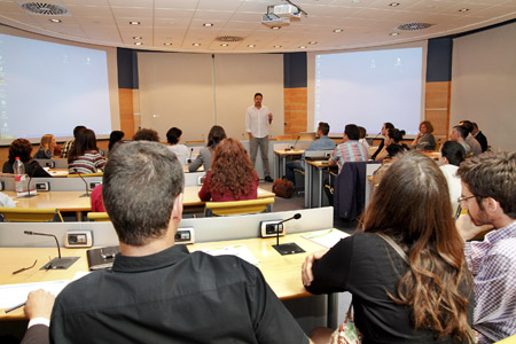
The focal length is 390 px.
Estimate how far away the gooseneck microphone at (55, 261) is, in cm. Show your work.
Opposite edges: (24, 230), (66, 269)
True size parallel to the image plane ≈ 31.3 cm
Size in pixels = √((66 - 24)² + (269 - 230)²) = 57 px
Distance = focal length × true size / size in pixels = 390 × 31.3 / 57 = 214.2 cm
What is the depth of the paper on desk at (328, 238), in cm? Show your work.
Opposite edges: (301, 236), (348, 234)
True size parallel to the image plane ≈ 31.0 cm
Size in pixels = √((348 - 301)² + (236 - 234)²) = 47 px
Distance = focal length × true size / size in pixels = 390 × 31.0 / 47 = 257.2 cm
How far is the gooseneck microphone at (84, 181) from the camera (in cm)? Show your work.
Opposite edges: (74, 168), (87, 196)
True size parallel to the image plane ≈ 32.2 cm
Size in pixels = √((87 - 74)² + (196 - 168)²) = 31 px
Distance = focal length × true size / size in pixels = 390 × 32.2 / 31 = 405.1 cm
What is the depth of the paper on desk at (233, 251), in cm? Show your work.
Opposite edges: (202, 249), (260, 265)
True size parallel to the image plane ≈ 35.2 cm
Size in pixels = √((260 - 202)² + (265 - 249)²) = 60 px
Distance = focal length × true size / size in pixels = 390 × 35.2 / 60 = 228.8 cm
